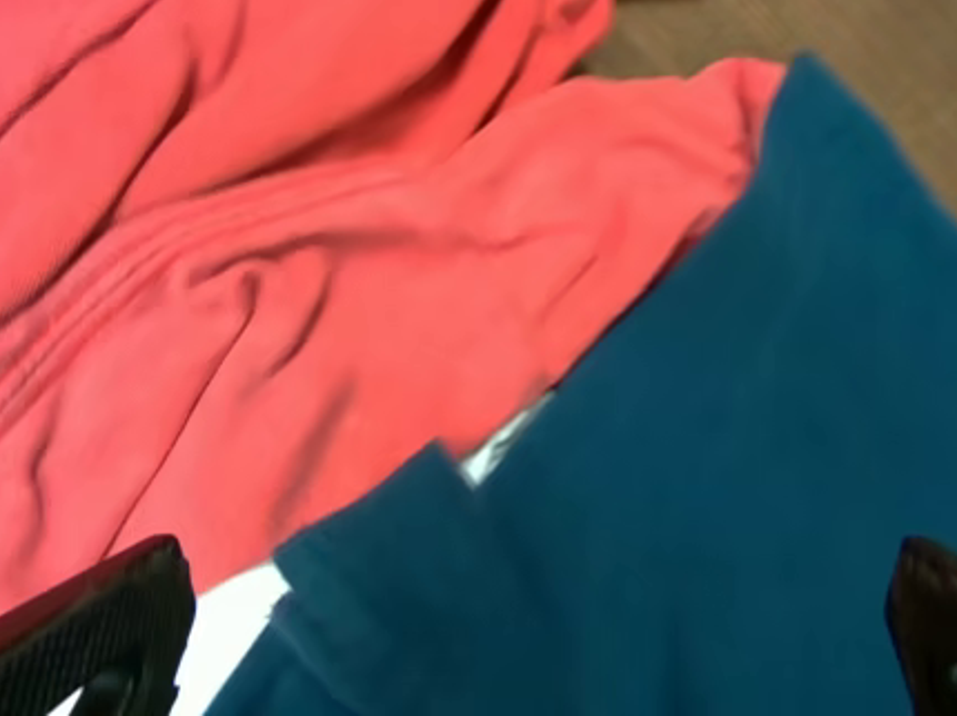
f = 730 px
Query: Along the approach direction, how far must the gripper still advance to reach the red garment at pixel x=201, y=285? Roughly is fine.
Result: It's 7 centimeters.
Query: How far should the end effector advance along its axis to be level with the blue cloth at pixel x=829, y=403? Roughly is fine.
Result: 13 centimeters from the fingertips.
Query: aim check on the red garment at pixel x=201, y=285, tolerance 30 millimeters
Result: No
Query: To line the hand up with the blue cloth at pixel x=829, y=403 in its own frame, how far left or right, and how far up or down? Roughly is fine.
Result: Shift 9 centimeters to the right and 6 centimeters down.
